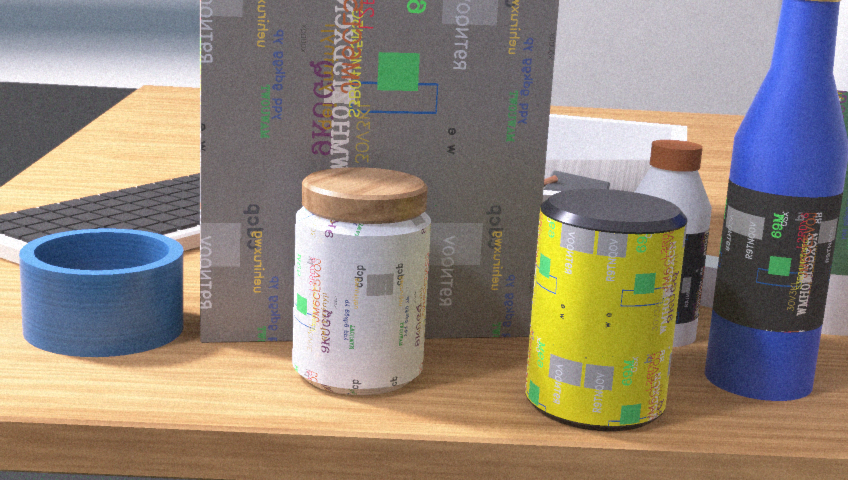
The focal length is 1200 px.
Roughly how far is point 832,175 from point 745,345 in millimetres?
102

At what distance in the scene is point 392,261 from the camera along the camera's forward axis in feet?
2.01

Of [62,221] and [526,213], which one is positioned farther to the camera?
[62,221]

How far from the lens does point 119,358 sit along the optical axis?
2.182 feet

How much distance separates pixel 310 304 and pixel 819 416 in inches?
10.90

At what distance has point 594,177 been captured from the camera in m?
0.91

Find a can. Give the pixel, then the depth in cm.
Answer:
(604,308), 58.5 cm

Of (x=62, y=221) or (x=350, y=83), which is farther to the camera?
(x=62, y=221)

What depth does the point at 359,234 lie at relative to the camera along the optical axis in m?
0.60

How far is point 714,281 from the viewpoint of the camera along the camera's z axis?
2.620ft

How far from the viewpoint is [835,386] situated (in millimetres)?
681

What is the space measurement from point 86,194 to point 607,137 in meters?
0.45

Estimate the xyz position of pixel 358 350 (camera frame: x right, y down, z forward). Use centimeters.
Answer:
(-3.4, 5.7, 62.1)

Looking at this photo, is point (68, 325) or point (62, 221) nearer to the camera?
point (68, 325)

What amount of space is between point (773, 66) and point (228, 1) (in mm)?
291

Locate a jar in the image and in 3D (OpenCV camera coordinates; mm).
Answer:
[361,280], at (-32, 21, 610)

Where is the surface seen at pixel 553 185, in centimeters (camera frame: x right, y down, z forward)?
(9.1, -3.8, 84.7)

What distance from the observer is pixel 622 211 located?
59.5 centimetres

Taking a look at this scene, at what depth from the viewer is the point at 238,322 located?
0.69 meters
